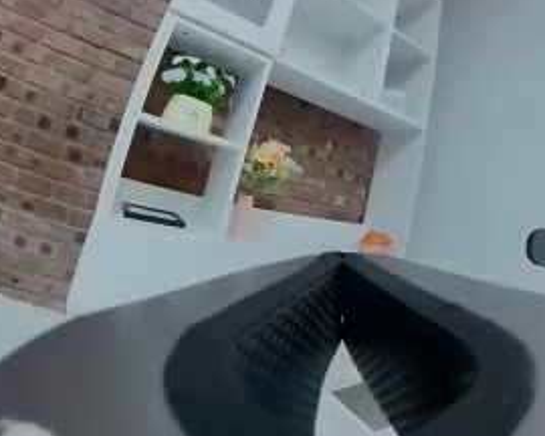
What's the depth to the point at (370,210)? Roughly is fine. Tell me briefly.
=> About 1.31 meters from the camera.
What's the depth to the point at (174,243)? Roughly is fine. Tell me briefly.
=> About 0.70 meters from the camera.
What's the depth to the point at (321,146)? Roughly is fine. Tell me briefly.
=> About 1.25 meters from the camera.
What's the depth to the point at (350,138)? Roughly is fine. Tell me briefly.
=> About 1.31 meters from the camera.
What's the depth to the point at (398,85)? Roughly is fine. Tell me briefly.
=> About 1.16 meters from the camera.
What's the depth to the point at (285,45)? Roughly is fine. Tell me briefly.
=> About 0.98 meters from the camera.
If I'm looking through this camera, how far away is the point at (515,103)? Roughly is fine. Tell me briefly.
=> Approximately 1.00 meters.
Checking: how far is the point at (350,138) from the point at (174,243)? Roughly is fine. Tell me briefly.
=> Best guess: 0.92 meters.
